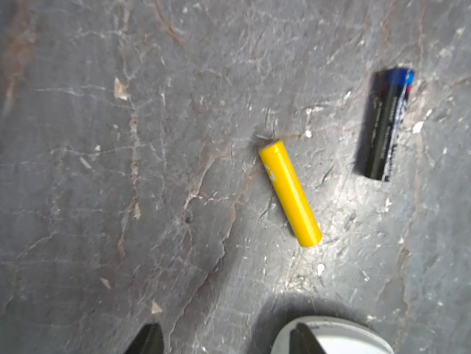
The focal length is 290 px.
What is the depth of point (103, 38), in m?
0.113
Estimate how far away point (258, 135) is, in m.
0.122
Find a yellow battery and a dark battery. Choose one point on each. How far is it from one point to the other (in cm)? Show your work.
Yellow battery: at (290, 193), depth ~ 11.7 cm
Dark battery: at (387, 126), depth ~ 11.6 cm
Gap across the image ~ 4.6 cm
Depth gap = 11.7 - 11.6 = 0.1 cm
Distance = sqrt(gap across the image**2 + depth gap**2) = sqrt(4.6**2 + 0.1**2) = 4.6 cm
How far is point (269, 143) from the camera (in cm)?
12.3
